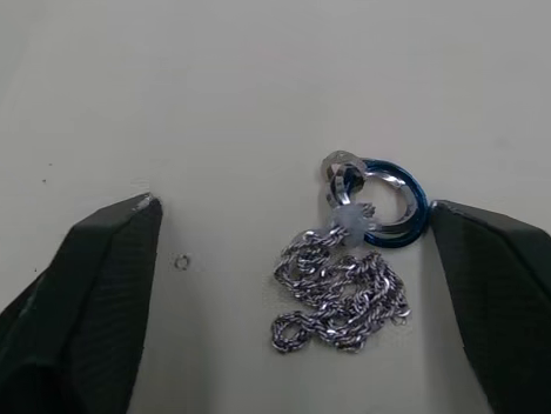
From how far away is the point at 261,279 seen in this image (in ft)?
0.318

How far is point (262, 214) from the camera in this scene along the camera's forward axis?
10.5cm

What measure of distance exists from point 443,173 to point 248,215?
0.049 m

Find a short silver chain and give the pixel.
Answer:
(344, 301)

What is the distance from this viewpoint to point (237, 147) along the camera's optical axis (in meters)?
0.114

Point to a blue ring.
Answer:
[394,219]

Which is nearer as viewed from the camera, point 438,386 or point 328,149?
point 438,386

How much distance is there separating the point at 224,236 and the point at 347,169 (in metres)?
0.034

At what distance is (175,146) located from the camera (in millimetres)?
113

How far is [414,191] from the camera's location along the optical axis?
108 mm

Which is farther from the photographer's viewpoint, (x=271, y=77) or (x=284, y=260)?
(x=271, y=77)

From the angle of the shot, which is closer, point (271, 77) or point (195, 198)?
point (195, 198)

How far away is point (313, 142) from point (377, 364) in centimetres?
5.3

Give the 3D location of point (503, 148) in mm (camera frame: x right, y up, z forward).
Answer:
(58, 15, 118)

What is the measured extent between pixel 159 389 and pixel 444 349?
5.4 cm

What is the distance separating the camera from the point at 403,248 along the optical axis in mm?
103

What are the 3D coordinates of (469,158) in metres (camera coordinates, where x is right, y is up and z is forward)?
(0.048, 0.012, 0.116)

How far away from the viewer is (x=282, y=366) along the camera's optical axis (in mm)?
88

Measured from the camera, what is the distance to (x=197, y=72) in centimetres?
12.7
